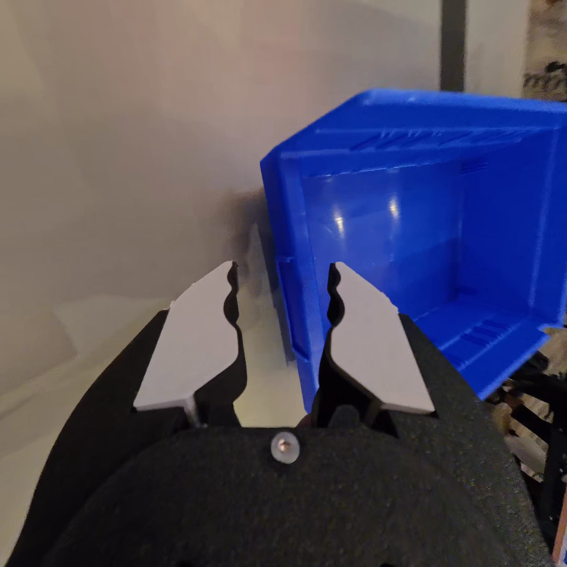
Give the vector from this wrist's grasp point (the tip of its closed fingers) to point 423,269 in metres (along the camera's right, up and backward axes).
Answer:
(0.173, 0.007, -0.153)

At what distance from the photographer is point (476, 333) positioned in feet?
0.87

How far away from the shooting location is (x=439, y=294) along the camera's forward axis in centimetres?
32.5

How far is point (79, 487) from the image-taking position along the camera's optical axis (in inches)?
1.82

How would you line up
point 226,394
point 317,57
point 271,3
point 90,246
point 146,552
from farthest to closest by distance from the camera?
point 317,57
point 271,3
point 90,246
point 226,394
point 146,552

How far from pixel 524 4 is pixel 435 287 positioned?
366 mm

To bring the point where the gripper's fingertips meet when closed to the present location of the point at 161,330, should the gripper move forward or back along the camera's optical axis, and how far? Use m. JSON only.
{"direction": "back", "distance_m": 0.062}

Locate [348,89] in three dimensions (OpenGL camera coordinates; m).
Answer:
(0.055, 0.166, -0.204)

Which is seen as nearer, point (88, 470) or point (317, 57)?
point (88, 470)

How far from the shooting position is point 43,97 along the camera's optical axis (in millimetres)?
123

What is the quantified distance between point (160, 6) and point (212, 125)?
62 millimetres

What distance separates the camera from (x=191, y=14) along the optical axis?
0.476 ft

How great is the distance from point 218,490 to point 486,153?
0.38 metres

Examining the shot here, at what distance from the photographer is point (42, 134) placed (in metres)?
0.12

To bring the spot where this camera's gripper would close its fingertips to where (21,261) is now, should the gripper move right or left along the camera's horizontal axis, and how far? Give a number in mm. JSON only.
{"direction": "left", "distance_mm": 143}

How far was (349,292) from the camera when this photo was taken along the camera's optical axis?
0.331 feet

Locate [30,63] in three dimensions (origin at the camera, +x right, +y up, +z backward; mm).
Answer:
(-126, 110, -119)

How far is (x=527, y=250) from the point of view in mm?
270

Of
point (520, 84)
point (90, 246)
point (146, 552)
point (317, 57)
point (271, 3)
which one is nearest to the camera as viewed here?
point (146, 552)

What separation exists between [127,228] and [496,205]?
0.38 meters

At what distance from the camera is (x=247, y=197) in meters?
0.18

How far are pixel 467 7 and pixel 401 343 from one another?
0.39 metres

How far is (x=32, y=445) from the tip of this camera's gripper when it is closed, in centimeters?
18.9

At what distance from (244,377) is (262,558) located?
0.04 metres

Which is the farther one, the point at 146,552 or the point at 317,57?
the point at 317,57

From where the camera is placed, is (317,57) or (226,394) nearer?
(226,394)

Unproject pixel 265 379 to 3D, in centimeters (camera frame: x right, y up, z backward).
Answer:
(-1.7, -8.8, -21.7)
